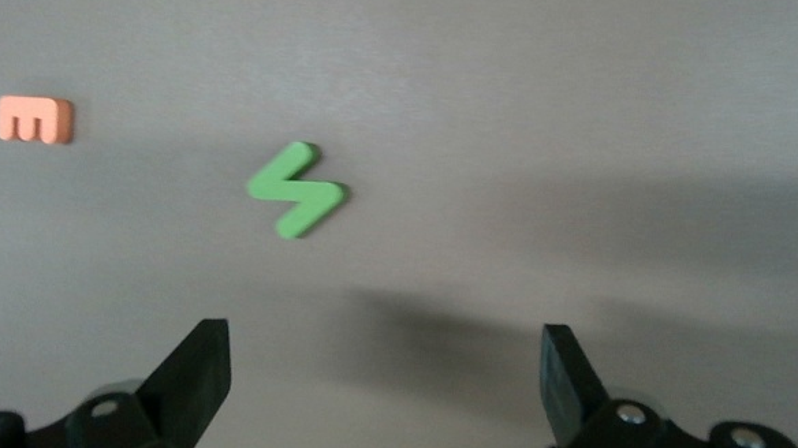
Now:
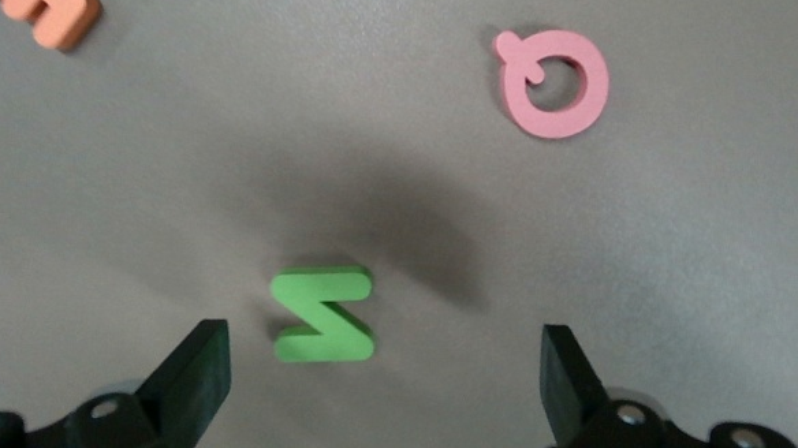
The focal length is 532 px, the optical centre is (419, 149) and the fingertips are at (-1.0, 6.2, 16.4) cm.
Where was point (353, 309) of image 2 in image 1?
[319, 175]
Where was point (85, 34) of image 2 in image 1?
[72, 127]
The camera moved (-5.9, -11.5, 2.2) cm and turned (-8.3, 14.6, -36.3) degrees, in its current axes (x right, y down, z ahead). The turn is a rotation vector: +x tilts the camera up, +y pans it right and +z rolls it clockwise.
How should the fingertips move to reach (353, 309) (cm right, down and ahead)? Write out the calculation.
In image 1: (319, 175)
Lens distortion: small
Without the rotation = (319, 175) rotated by (8.3, -14.6, 36.3) degrees = (205, -14)
Shift in y = -14 − 309 = -323 px
Pixels from centre = -14 − 149 = -163 px
Depth = (focal length × move down − pixels from centre × move ahead) / shift = (532 × (-11.5) − (-163) × 2.2) / (-323) = (-6118 − (-358.6)) / (-323) = -5759.4 / (-323) = 17.8 cm
Right of the camera = (x − centre x) × depth / focal length = (353 − 419) × 17.8 / 532 = -2.2 cm
Down from the camera = (y − centre y) × depth / focal length = (309 − 149) × 17.8 / 532 = 5.4 cm
Offset = (right, down, depth) − fingertips = (-2.2, 5.4, 17.8) − (-1.0, 6.2, 16.4) = (-1.2, -0.8, 1.4) cm
Is that point where the fingertips would close? maybe
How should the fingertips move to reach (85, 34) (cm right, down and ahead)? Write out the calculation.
In image 1: (72, 127)
Lens distortion: small
Without the rotation = (72, 127) rotated by (8.3, -14.6, 36.3) degrees = (-42, -272)
Shift in y = -272 − 34 = -306 px
Pixels from centre = -272 − 149 = -421 px
Depth = (focal length × move down − pixels from centre × move ahead) / shift = (532 × (-11.5) − (-421) × 2.2) / (-306) = (-6118 − (-926.2)) / (-306) = -5191.8 / (-306) = 17.0 cm
Right of the camera = (x − centre x) × depth / focal length = (85 − 419) × 17.0 / 532 = -10.7 cm
Down from the camera = (y − centre y) × depth / focal length = (34 − 149) × 17.0 / 532 = -3.7 cm
Offset = (right, down, depth) − fingertips = (-10.7, -3.7, 17.0) − (-1.0, 6.2, 16.4) = (-9.7, -9.9, 0.6) cm
Is that point where the fingertips would close? no
